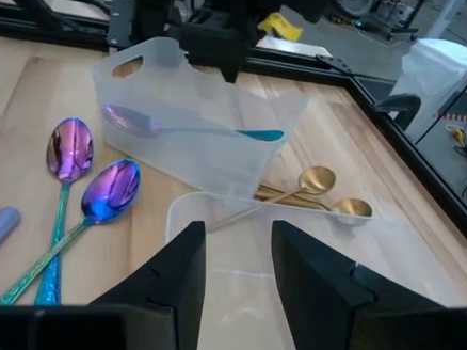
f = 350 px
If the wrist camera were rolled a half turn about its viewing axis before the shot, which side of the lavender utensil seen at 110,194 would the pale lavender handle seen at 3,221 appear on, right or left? Right
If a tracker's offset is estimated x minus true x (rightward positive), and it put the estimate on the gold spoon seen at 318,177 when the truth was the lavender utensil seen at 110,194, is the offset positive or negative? Positive
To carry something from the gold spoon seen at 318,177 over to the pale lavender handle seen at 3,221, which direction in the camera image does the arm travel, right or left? Left
